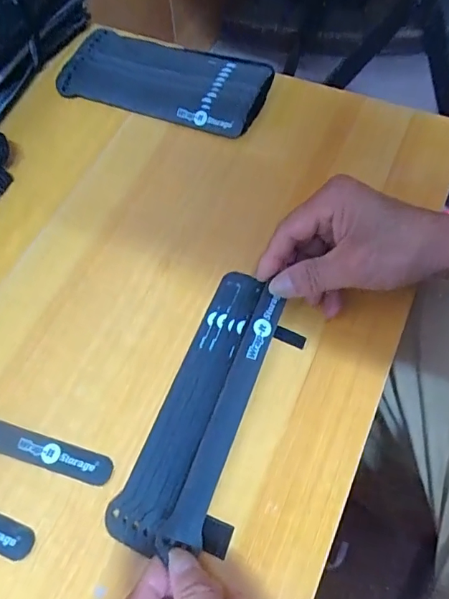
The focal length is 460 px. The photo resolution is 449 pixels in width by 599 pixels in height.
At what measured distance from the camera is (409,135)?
466 mm

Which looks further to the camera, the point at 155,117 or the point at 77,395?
the point at 155,117

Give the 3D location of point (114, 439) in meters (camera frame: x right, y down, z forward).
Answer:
(-0.074, 0.094, 0.308)

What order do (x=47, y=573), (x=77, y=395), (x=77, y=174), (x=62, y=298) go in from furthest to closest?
(x=77, y=174) > (x=62, y=298) > (x=77, y=395) > (x=47, y=573)

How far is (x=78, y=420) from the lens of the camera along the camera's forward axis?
0.31 meters

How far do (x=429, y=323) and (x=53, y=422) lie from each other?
0.31m

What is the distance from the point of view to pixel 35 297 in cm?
36.1

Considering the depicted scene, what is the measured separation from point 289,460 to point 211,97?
325 millimetres

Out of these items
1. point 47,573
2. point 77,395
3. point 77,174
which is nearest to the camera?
point 47,573

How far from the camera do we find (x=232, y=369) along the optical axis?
0.32 metres

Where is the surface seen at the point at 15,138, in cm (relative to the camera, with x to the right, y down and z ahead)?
(-20.0, -15.4, 44.0)

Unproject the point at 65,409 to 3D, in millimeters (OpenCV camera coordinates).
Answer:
(-111, 77, 317)

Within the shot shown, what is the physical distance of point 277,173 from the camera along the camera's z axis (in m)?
0.45

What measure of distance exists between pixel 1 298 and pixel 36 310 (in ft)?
0.11

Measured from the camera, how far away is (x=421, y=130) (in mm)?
457

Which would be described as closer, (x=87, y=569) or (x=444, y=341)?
(x=87, y=569)

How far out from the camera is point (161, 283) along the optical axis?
36.3cm

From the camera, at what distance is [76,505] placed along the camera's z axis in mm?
290

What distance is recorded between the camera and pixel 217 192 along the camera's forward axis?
422mm

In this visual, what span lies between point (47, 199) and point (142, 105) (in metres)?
0.13

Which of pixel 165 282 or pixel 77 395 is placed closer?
pixel 77 395

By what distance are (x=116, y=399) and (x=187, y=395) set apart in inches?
1.96

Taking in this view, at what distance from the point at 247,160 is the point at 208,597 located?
1.146ft
